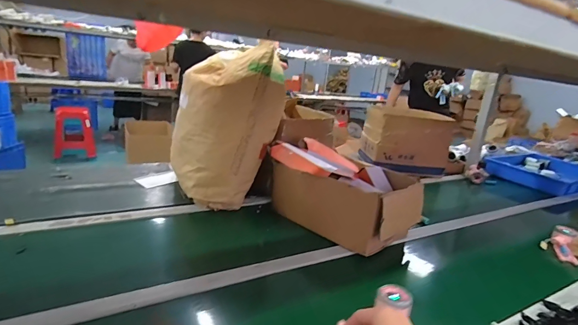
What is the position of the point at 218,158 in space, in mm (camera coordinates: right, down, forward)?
(-189, -10, 918)

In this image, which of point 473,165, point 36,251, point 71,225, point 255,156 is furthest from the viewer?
point 473,165

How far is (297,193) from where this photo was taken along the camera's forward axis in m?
0.934

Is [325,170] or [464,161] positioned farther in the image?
[464,161]

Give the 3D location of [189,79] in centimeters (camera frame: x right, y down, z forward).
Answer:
(-28.1, -23.4, 96.3)

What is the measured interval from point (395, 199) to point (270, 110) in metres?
0.428

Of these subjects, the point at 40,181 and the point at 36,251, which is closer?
the point at 36,251

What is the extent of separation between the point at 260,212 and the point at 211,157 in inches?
8.73

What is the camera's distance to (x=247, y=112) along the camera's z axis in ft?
3.019

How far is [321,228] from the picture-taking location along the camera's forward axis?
2.985ft

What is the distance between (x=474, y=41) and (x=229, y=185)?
1.381m

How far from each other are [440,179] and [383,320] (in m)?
1.277

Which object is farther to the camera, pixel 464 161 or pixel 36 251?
pixel 464 161

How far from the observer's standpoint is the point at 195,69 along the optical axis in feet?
3.237

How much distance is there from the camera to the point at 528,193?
64.64 inches

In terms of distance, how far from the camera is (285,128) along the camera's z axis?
1.083 m

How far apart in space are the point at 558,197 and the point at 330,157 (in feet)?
3.827

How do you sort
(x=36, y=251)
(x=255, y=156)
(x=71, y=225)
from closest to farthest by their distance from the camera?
1. (x=36, y=251)
2. (x=71, y=225)
3. (x=255, y=156)

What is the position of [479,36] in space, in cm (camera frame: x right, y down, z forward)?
(86.9, -57.2, 155.4)

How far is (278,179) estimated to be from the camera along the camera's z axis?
38.38 inches

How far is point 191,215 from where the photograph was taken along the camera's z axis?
3.065 ft

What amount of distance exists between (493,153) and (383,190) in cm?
119.6

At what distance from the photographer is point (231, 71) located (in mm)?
941
